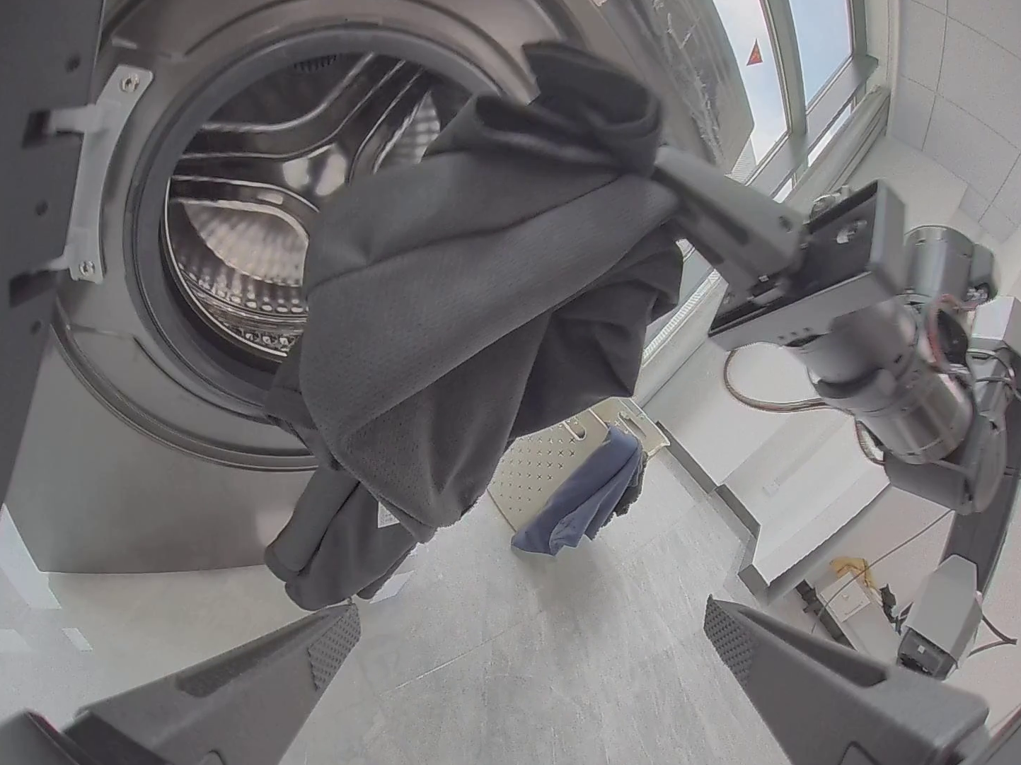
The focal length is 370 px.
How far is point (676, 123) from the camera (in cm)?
27.9
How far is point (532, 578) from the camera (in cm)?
79.5
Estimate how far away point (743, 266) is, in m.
0.128
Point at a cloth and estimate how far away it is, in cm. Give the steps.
Position in the image: (589, 497)
Endpoints: (540, 552), (638, 441)
Size in the image = sqrt((638 - 540)**2 + (552 - 441)**2) = 148 px
Physical size ~ 31.7 cm
Depth = focal length * physical size / size in the image = 370 * 31.7 / 148 = 79.2 cm
